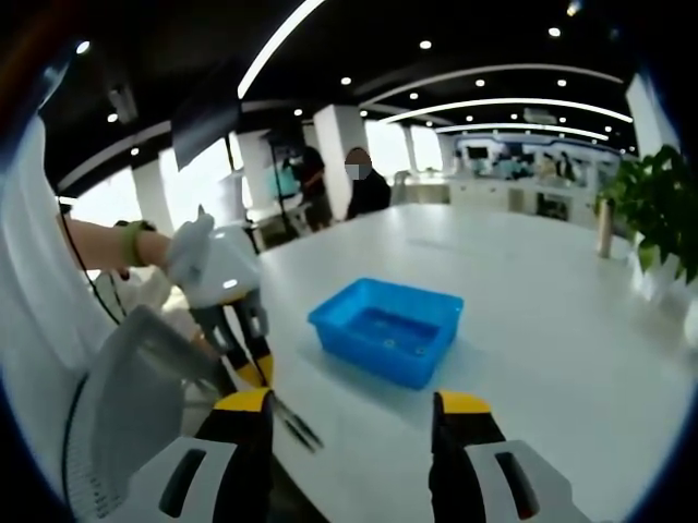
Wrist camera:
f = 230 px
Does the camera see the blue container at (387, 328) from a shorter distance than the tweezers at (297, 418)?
no

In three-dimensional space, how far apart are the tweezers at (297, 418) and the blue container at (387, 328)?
approx 176 millimetres

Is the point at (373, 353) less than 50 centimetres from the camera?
yes

